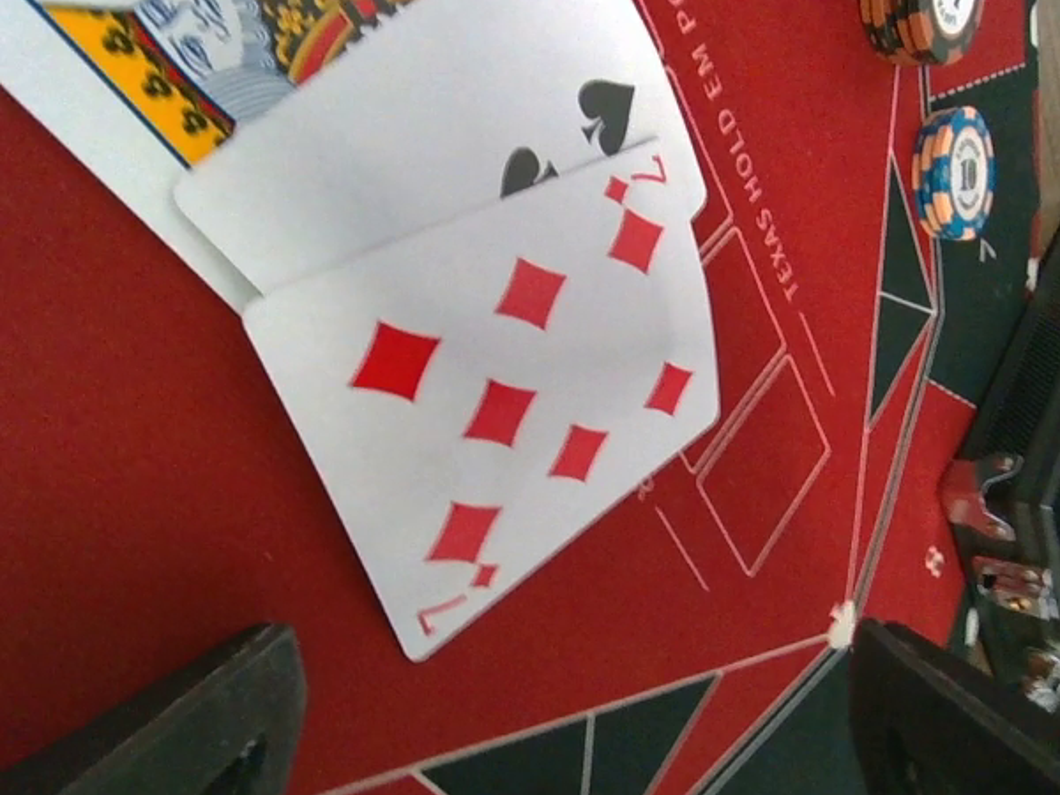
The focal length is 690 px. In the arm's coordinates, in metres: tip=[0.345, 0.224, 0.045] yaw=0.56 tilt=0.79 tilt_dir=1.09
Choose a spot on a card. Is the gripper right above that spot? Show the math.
Card: at (484, 378)
Going straight down, the gripper lands at: (465, 610)
Offset right in the image ≈ 0.002 m
Offset up in the image ≈ 0.039 m
Image right, in the arm's axes = (cos(yaw), sin(yaw)) = (cos(0.56), sin(0.56)) = (0.847, 0.531)
Image up, in the arm's axes = (-sin(yaw), cos(yaw)) = (-0.531, 0.847)
Move = offset right × image right + offset up × image up = 0.002 × (0.847, 0.531) + 0.039 × (-0.531, 0.847) = (-0.019, 0.034) m
New position = tip + move = (0.345, 0.224) + (-0.019, 0.034) = (0.326, 0.258) m
Length of the move = √((-0.019)² + 0.034²) = 0.039 m
Lined up (within 0.02 m)? 0.039 ≥ 0.02, so no
